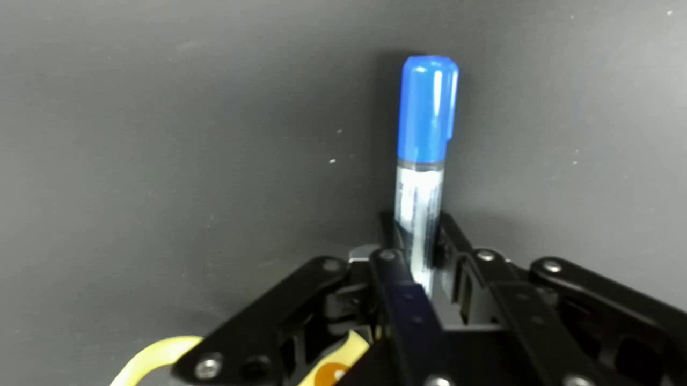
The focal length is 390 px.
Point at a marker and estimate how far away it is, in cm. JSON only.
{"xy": [430, 71], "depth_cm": 13.2}
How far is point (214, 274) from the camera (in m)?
0.19
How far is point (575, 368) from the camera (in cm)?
7.3
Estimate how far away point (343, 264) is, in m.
0.12
